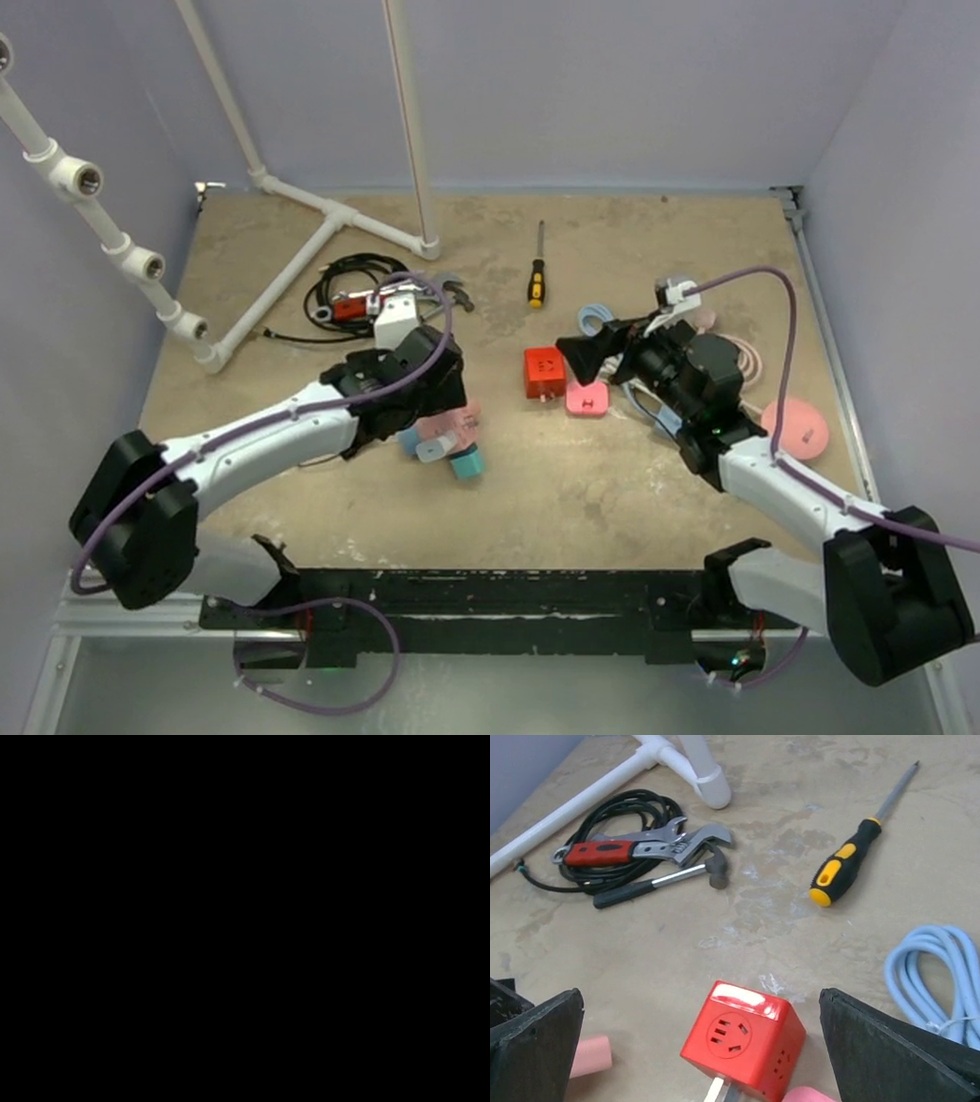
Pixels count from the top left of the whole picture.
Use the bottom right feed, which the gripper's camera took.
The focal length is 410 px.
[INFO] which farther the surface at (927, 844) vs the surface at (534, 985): The surface at (534, 985).
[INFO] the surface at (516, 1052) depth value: 9.0 cm.
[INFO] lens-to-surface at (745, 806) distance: 48.8 cm.
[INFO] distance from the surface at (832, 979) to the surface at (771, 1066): 9.9 cm.
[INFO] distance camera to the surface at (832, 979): 32.6 cm.
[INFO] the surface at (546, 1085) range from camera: 10.8 cm.
